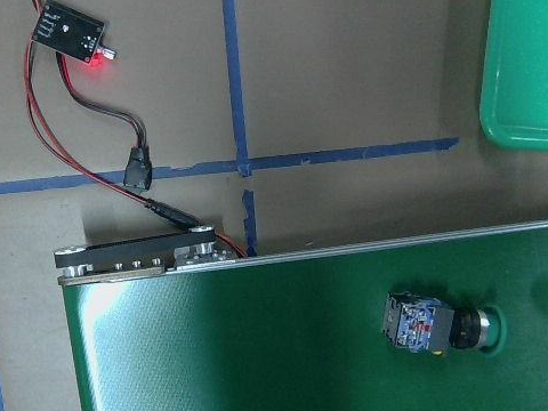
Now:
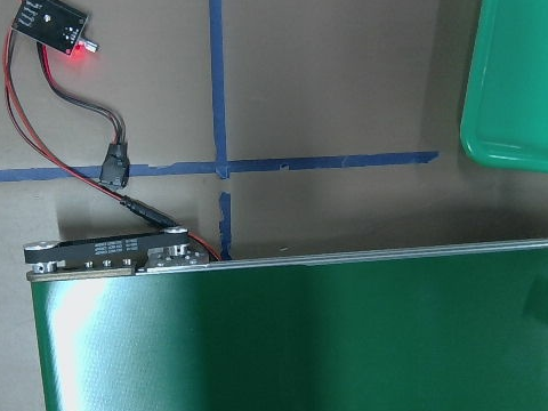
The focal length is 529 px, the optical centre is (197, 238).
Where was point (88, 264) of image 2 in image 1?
[118, 265]
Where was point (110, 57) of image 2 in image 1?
[128, 63]
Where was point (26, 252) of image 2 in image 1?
[57, 257]
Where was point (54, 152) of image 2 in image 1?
[77, 159]
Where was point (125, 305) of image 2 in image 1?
[156, 305]
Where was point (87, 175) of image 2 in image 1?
[111, 180]
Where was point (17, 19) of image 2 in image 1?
[36, 31]
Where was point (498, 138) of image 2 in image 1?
[517, 121]
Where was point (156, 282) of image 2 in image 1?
[185, 281]
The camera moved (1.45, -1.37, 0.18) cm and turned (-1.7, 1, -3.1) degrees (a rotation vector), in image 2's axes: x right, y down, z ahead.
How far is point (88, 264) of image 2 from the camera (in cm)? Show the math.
In image 1: (118, 265)
Lens distortion: small
Without the rotation = (118, 265) rotated by (1.7, -1, 3.1) degrees = (108, 245)
Shift in x = 108 - 88 = 20 px
Pixels from centre = 108 - 197 = -89 px
Depth = (focal length × move right - pixels from centre × move ahead) / shift = (529 × 1.45 - (-89) × 0.18) / 20 = (767.05 - (-16.02)) / 20 = 783.07 / 20 = 39.2 cm
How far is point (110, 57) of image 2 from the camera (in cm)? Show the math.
In image 1: (128, 63)
Lens distortion: small
Without the rotation = (128, 63) rotated by (1.7, -1, 3.1) degrees = (128, 41)
Shift in x = 128 - 110 = 18 px
Pixels from centre = 128 - 197 = -69 px
Depth = (focal length × move right - pixels from centre × move ahead) / shift = (529 × 1.45 - (-69) × 0.18) / 18 = (767.05 - (-12.42)) / 18 = 779.47 / 18 = 43.3 cm
